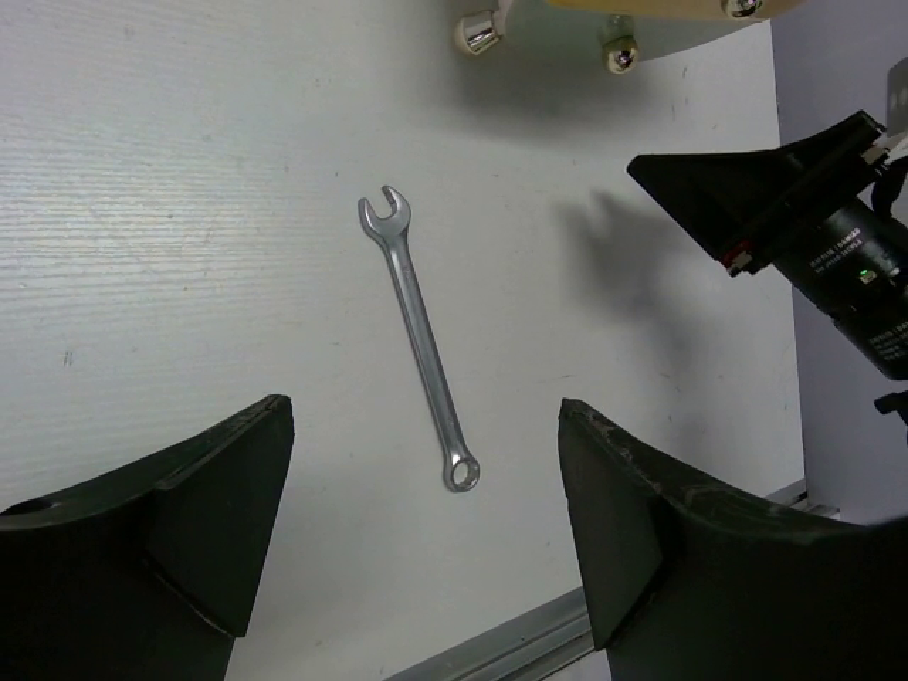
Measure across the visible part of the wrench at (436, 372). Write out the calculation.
Actual span ≈ 17.3 cm
Endpoints: (386, 217), (473, 487)
Span in the image = √((473 − 386)² + (487 − 217)²) = 284 px
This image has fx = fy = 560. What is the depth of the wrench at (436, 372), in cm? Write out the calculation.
Depth = focal length × actual span / span in the image = 560 × 17.3 / 284 = 34.1 cm
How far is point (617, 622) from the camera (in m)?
0.097
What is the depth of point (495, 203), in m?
0.370
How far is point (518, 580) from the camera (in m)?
0.374
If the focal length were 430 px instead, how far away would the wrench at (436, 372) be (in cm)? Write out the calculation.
Depth = focal length × actual span / span in the image = 430 × 17.3 / 284 = 26.2 cm
